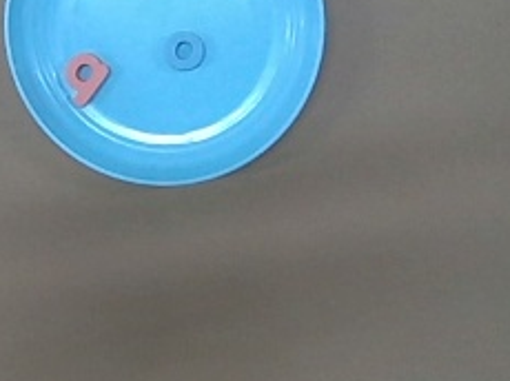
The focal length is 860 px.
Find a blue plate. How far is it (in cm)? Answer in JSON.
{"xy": [165, 7], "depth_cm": 54.7}
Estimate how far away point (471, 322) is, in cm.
57.6
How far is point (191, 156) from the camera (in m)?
0.551
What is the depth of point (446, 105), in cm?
55.5
